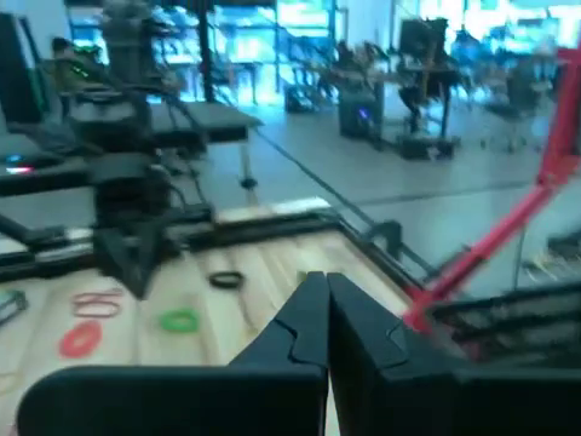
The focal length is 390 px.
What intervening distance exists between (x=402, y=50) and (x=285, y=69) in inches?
64.48

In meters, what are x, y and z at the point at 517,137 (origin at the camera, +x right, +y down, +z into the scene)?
(2.841, -1.007, 4.854)

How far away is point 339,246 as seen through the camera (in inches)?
29.34

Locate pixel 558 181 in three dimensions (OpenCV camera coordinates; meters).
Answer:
(0.286, -0.039, 0.413)

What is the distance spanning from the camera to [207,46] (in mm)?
1621

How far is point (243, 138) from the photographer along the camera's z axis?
3.968 feet

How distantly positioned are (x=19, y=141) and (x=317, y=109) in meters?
4.718

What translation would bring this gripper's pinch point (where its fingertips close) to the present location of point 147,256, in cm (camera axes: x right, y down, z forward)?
(-15.1, 1.8, 27.4)

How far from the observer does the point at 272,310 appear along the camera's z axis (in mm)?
565

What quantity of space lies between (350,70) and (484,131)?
6.155 feet

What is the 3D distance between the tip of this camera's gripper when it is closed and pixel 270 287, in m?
0.522

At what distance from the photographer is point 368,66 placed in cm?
502.3

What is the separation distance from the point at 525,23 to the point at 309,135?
2.857 metres

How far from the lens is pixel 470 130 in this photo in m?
4.947

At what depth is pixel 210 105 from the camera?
1.475 meters

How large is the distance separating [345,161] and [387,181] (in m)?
0.741

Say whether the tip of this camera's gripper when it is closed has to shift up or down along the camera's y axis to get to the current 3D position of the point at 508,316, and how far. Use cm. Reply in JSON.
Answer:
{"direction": "down", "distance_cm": 9.4}

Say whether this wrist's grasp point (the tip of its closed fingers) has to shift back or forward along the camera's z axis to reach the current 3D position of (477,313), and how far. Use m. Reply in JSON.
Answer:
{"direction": "forward", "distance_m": 0.338}

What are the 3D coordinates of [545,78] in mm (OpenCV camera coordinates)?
(3067, -1682, 4657)

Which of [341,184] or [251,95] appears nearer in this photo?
[341,184]

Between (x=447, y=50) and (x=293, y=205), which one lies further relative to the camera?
(x=447, y=50)

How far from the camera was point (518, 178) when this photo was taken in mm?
3848

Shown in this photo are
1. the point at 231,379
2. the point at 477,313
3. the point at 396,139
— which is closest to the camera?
the point at 231,379

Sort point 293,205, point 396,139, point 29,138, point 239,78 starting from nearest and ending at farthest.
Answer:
point 293,205
point 29,138
point 396,139
point 239,78

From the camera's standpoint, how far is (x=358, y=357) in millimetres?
70

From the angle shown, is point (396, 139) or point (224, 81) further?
point (224, 81)

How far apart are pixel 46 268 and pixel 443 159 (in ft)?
14.688
